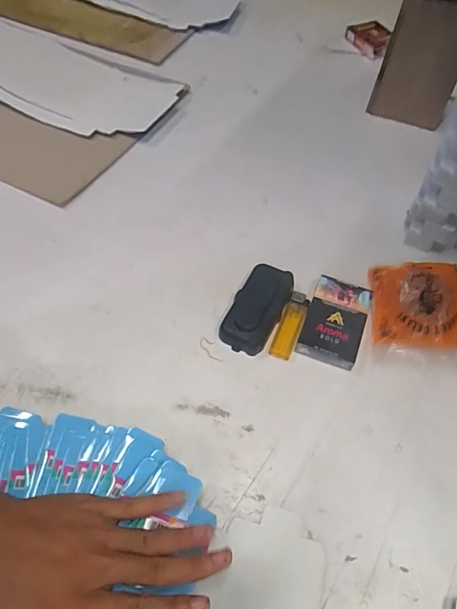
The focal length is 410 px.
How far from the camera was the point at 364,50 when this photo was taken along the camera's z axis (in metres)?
0.741

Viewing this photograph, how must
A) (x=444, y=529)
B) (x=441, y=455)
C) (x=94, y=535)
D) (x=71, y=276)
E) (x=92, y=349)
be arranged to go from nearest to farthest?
(x=94, y=535) → (x=444, y=529) → (x=441, y=455) → (x=92, y=349) → (x=71, y=276)

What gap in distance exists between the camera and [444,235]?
0.487 m

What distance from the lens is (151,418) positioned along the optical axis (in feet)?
1.246

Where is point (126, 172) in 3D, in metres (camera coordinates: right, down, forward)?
(-0.134, -0.172, 0.567)

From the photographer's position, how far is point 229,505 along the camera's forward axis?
1.093 ft

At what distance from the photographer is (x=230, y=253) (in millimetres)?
491

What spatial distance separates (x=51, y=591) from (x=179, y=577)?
8.0 cm

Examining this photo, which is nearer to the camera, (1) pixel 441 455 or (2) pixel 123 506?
(2) pixel 123 506

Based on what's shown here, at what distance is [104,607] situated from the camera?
0.793ft

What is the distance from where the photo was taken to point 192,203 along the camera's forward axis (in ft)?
1.782

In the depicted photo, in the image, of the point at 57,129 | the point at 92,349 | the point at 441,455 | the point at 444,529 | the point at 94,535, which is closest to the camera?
the point at 94,535

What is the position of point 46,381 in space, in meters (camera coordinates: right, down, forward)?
(-0.177, 0.078, 0.399)

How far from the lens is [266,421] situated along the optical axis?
380 millimetres

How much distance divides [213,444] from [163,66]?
603mm

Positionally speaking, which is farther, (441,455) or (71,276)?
(71,276)

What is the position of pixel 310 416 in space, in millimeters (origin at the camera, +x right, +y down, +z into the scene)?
(80, 111, 384)

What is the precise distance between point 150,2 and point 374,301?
736mm

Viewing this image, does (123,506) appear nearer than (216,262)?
Yes

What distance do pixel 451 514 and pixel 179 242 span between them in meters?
0.406

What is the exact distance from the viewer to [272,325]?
42.5cm

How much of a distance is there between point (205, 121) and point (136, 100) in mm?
103

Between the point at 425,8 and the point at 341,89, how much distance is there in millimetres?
184
